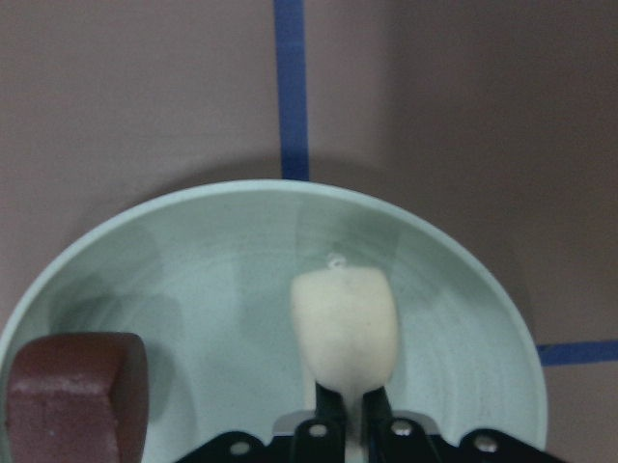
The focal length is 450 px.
Quick one: how much further out is the spot at pixel (261,393) than the spot at pixel (324,439)? Answer in a sentence. -> The spot at pixel (261,393) is more remote from the camera than the spot at pixel (324,439) by 71mm.
What distance is the spot at pixel (44,165) from the camera at? Tell me briefly. -> The spot at pixel (44,165) is at a depth of 158mm.
Tell me which of the spot at pixel (324,312) and the spot at pixel (48,261) sits nearer to the lens. Answer in a sentence. -> Weighing the spot at pixel (324,312) against the spot at pixel (48,261) for camera distance, the nearer is the spot at pixel (324,312).
Would you say the spot at pixel (361,120) sits under 200mm away from the camera? -> yes
What distance separates the spot at pixel (324,439) from the spot at pixel (324,312)? Answer in a sentence. -> The segment joining the spot at pixel (324,439) and the spot at pixel (324,312) has a length of 42mm.
